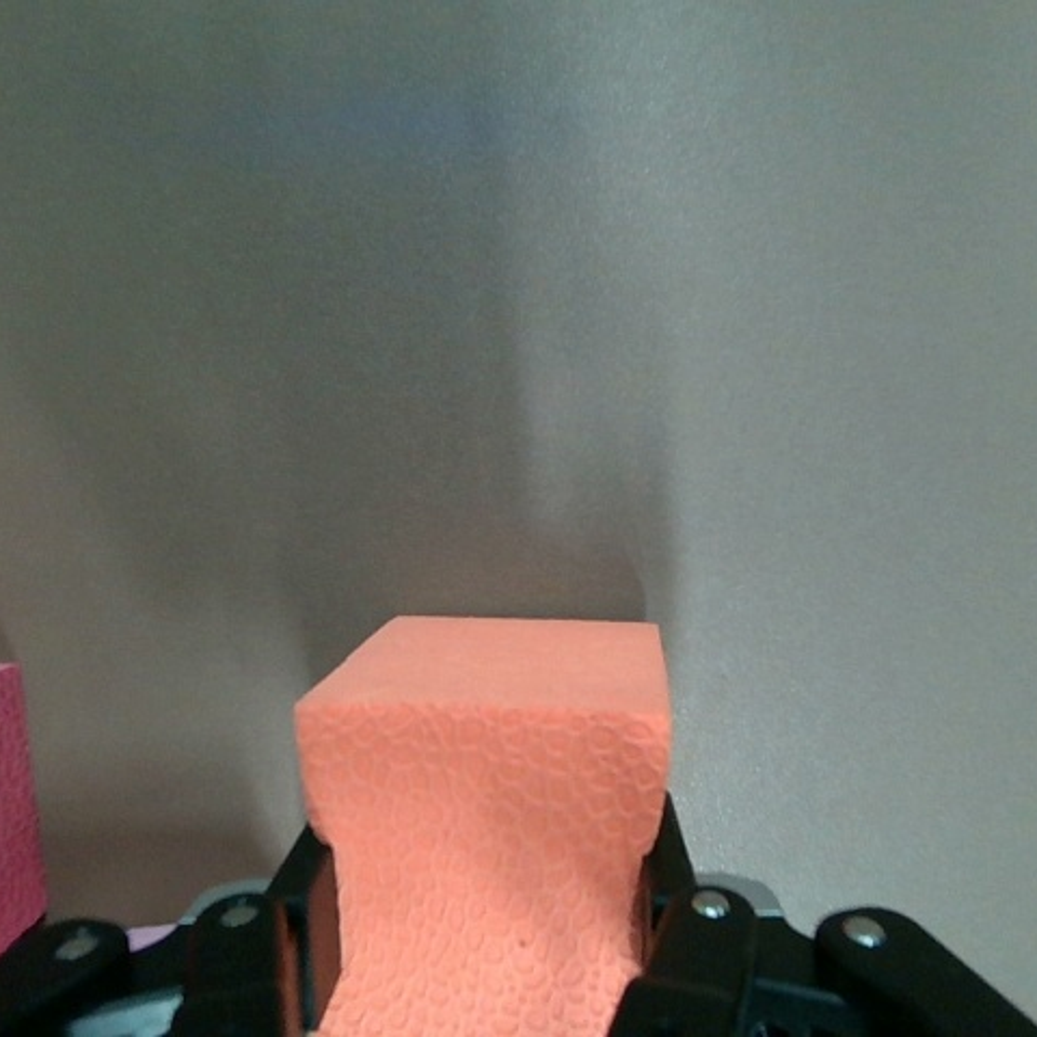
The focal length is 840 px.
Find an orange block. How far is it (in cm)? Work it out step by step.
Position in the image: (487, 755)
Edge pixels: (314, 827), (657, 827)
Apparent span = 657 - 314 = 343 px
True span ≈ 5.3 cm
Distance = focal length × true span / apparent span = 840 × 5.3 / 343 = 13.0 cm
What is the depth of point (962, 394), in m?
0.195
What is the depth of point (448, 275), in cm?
18.9
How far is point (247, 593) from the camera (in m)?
0.193
